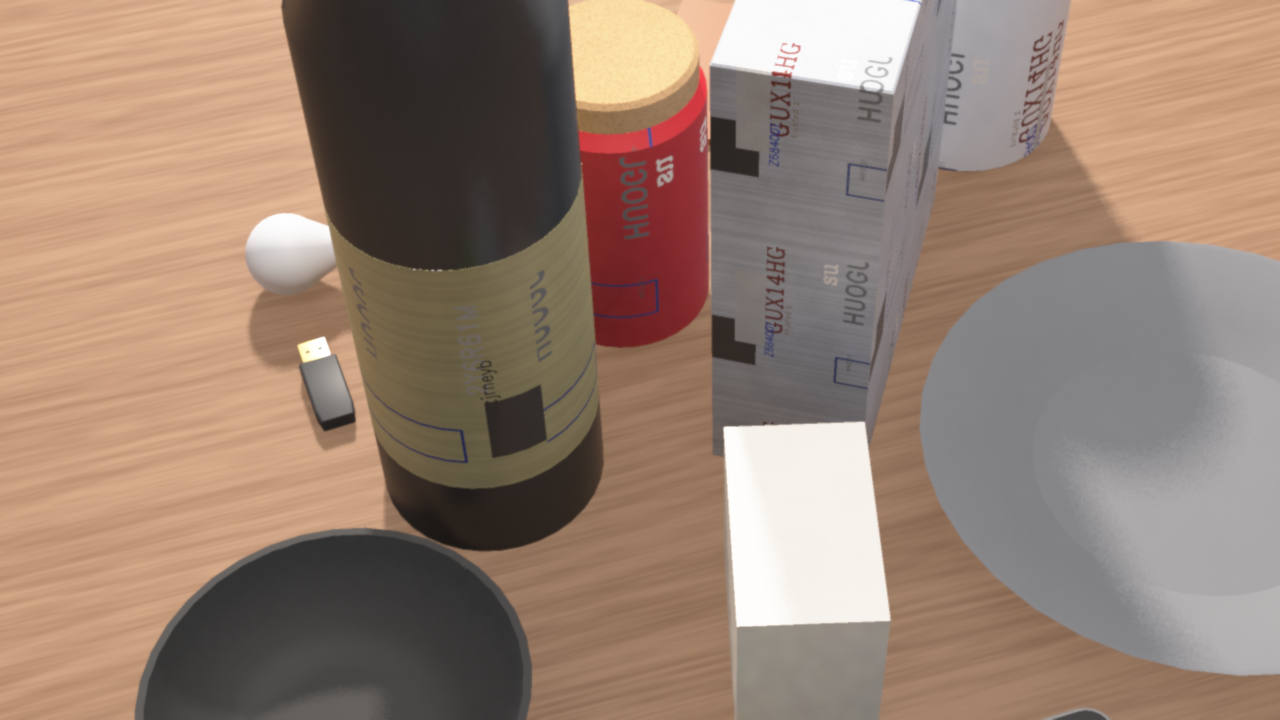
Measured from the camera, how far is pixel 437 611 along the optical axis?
68.3cm

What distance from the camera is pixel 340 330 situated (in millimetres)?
800

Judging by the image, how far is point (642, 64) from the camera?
2.298 feet

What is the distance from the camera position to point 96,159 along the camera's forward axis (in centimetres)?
87.8

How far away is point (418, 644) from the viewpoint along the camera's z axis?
2.244 feet

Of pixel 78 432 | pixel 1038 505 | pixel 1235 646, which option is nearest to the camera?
pixel 1235 646

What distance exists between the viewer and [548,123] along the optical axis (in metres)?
0.58

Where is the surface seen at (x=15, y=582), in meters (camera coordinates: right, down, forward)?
(-0.240, 0.085, 0.718)

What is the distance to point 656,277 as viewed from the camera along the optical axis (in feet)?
2.47

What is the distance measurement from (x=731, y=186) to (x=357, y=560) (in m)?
0.20

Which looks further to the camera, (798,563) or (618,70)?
(618,70)

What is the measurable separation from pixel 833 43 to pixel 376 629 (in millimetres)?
271

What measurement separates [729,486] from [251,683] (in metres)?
0.19

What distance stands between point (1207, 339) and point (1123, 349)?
3.5cm

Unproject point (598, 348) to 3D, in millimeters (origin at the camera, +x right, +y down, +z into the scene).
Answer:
(-17, -5, 788)

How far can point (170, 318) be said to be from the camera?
0.81 meters

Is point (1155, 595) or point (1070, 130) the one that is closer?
point (1155, 595)
